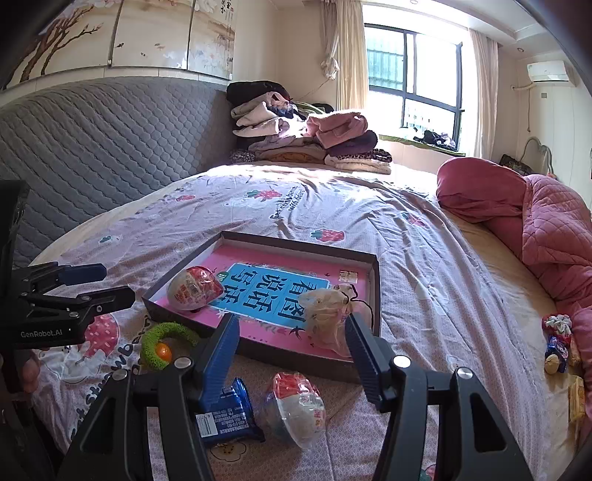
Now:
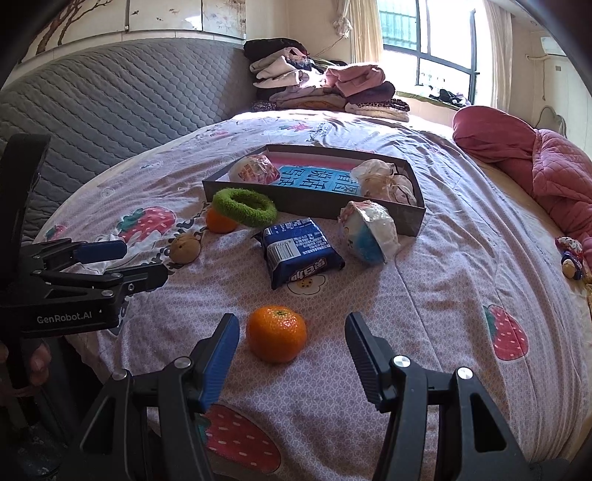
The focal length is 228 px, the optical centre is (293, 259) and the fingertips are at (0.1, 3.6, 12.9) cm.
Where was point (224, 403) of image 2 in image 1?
out of view
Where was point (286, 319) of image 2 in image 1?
out of view
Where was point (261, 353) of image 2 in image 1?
out of view
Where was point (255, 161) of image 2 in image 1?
[192, 282]
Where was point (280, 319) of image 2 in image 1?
out of view
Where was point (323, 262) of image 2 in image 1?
[243, 437]
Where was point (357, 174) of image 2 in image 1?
[305, 303]
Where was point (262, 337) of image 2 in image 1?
out of view
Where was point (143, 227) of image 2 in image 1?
[91, 338]
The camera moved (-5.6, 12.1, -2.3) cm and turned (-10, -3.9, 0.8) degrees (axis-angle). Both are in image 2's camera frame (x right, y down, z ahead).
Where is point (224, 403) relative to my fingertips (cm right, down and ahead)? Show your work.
In image 1: out of view, so can't triangulate
Depth ≈ 12.0 cm
Right of the camera ≈ -4.5 cm
Down from the camera ≈ 9.3 cm
From the fingertips = (right, down, depth) − fingertips = (-4.5, 9.3, 12.0) − (0.1, 3.6, 12.9) = (-4.6, 5.7, -0.9) cm
Would closing now pinch that exact spot? no
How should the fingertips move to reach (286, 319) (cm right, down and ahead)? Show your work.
In image 1: out of view, so can't triangulate
Depth ≈ 14.2 cm
Right of the camera ≈ -0.4 cm
Down from the camera ≈ 3.9 cm
From the fingertips = (right, down, depth) − fingertips = (-0.4, 3.9, 14.2) − (0.1, 3.6, 12.9) = (-0.5, 0.3, 1.3) cm
Would closing now pinch that exact spot? maybe
